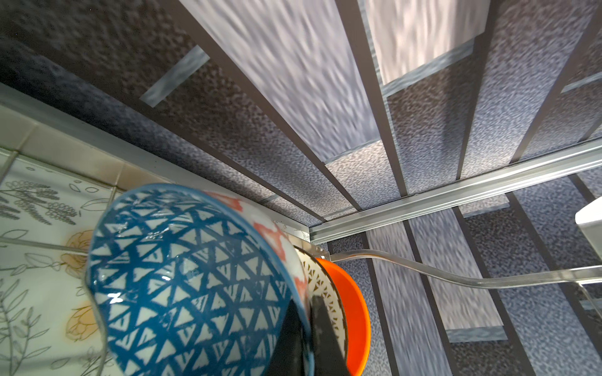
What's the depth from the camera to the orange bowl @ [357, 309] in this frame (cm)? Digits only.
19.6
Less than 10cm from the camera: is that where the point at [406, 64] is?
nope
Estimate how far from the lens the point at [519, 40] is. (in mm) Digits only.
181
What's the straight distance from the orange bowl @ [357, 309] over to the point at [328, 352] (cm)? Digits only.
15.1
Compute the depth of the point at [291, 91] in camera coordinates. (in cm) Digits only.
19.1
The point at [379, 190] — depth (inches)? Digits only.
15.4
